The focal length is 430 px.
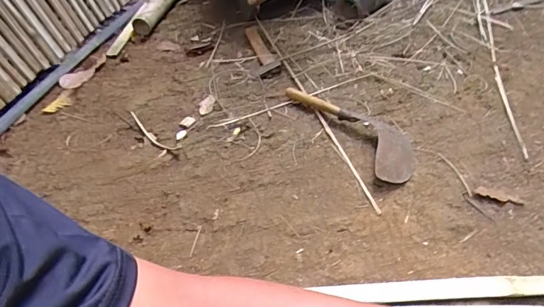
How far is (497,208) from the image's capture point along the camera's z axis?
0.813 meters

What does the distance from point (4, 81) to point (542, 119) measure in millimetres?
1314

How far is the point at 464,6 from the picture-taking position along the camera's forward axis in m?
1.373

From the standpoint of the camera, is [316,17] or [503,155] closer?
[503,155]

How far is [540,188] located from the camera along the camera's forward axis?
0.844 metres

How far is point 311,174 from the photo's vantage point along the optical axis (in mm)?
914

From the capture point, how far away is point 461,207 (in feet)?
2.665

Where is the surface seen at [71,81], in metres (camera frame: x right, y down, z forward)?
(-0.545, -0.195, 1.202)

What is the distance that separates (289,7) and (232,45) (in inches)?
8.81

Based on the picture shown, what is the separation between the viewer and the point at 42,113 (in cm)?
110.9

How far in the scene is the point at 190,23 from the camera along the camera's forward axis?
146.9 centimetres

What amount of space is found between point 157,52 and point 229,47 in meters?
0.214

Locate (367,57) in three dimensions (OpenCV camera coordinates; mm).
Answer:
(275, -273, 1237)

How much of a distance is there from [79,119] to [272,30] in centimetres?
61.0

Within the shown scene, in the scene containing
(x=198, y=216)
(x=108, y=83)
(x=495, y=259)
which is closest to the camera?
(x=495, y=259)

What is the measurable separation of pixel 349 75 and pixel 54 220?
1000mm

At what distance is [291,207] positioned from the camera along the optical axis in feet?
2.776

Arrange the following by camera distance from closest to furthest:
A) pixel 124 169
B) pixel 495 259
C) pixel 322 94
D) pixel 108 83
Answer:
pixel 495 259 → pixel 124 169 → pixel 322 94 → pixel 108 83

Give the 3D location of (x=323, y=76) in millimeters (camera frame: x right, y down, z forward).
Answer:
(140, -207, 1166)

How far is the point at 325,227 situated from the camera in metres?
0.802

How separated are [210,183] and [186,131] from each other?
174mm

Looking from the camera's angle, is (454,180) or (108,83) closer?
(454,180)
